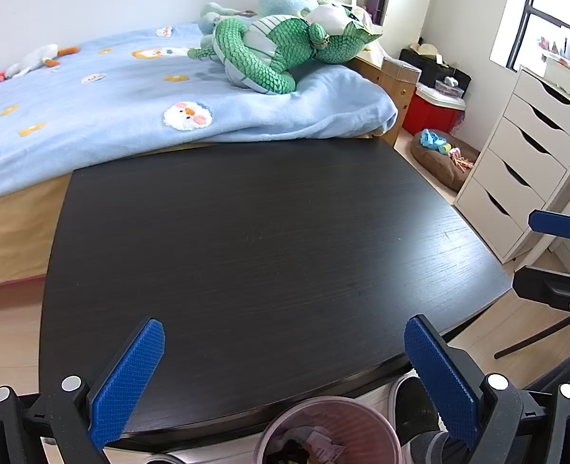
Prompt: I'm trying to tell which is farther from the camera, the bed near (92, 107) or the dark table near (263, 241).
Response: The bed

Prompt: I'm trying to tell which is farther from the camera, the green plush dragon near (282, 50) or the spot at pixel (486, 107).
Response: The spot at pixel (486, 107)

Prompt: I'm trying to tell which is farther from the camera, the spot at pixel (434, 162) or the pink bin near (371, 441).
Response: The spot at pixel (434, 162)

